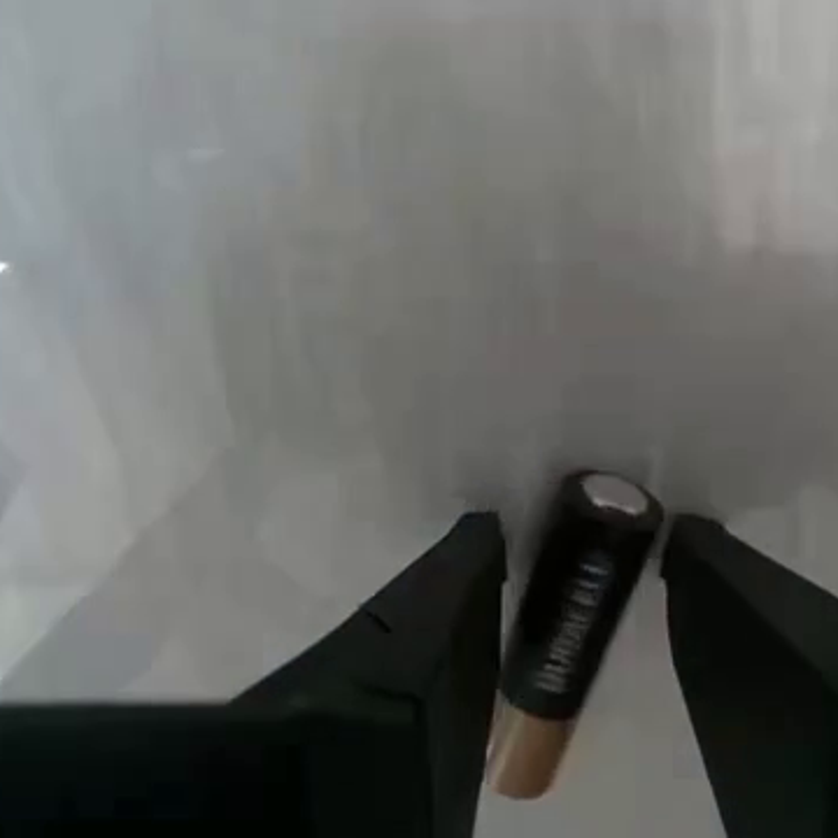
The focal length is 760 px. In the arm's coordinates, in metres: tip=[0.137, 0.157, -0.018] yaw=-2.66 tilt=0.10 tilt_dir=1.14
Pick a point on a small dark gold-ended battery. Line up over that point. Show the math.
Small dark gold-ended battery: at (566, 622)
Spot straight below the gripper: (593, 546)
Gap right in the picture ≈ -0.004 m
Gap up in the picture ≈ 0.000 m
Picture right, in the arm's axes = (cos(yaw), sin(yaw)) = (cos(-2.66), sin(-2.66)) = (-0.886, -0.463)
Picture up, in the arm's axes = (-sin(yaw), cos(yaw)) = (0.463, -0.886)
Move = gap right · picture right + gap up · picture up = -0.004 · (-0.886, -0.463) + 0.000 · (0.463, -0.886) = (0.004, 0.002) m
Goal = tip + move = (0.137, 0.157) + (0.004, 0.002) = (0.141, 0.159) m
Length of the move = √(0.004² + 0.002²) = 0.004 m
Lined up before moving (within 0.02 m)? 0.004 < 0.02, so yes
